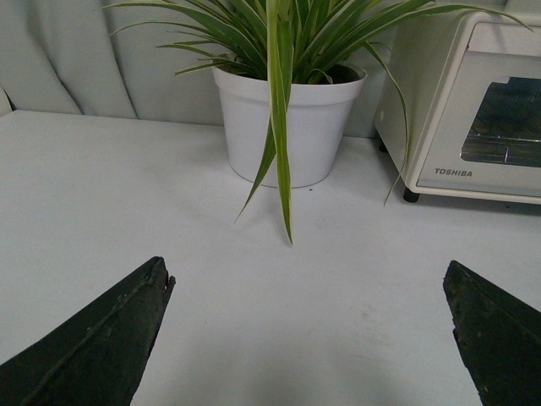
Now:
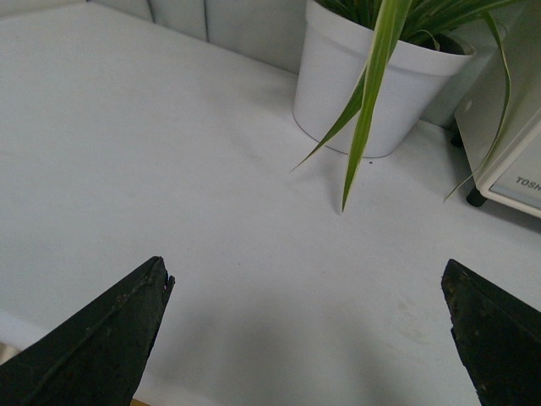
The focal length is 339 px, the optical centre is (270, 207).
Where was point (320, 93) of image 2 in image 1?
[246, 142]
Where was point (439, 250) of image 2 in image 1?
[388, 253]
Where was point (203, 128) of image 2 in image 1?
[147, 202]
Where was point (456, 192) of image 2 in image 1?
[392, 194]
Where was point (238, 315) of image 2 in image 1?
[213, 372]
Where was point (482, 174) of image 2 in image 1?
[407, 173]
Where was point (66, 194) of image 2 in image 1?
[23, 304]
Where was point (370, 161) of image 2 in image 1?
[310, 189]
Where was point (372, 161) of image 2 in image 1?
[311, 188]
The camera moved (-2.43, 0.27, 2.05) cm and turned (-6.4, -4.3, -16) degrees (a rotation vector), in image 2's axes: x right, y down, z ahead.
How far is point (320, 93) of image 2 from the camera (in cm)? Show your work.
In image 1: (246, 142)
Lens distortion: small
Corrected for the turn = (246, 142) rotated by (6.4, 4.3, 16) degrees = (296, 102)
Shift in x = 296 - 320 = -24 px
Pixels from centre = 296 - 270 = 26 px
Depth = (focal length * move right - pixels from centre * move ahead) / shift = (339 * (-2.43) - 26 * 2.05) / (-24) = (-823.77 - 53.3) / (-24) = -877.07 / (-24) = 36.5 cm
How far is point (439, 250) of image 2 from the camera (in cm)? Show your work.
In image 1: (388, 253)
Lens distortion: small
Corrected for the turn = (388, 253) rotated by (6.4, 4.3, 16) degrees = (403, 251)
Shift in x = 403 - 439 = -36 px
Pixels from centre = 403 - 270 = 133 px
Depth = (focal length * move right - pixels from centre * move ahead) / shift = (339 * (-2.43) - 133 * 2.05) / (-36) = (-823.77 - 272.65) / (-36) = -1096.42 / (-36) = 30.5 cm
